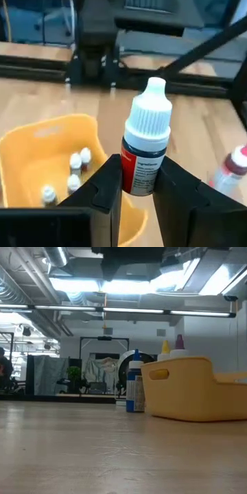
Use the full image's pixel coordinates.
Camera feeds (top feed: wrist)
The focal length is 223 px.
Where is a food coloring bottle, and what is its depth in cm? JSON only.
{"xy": [145, 148], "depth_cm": 8.2}
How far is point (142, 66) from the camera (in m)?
0.63
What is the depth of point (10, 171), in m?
0.30
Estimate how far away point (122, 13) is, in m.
0.75
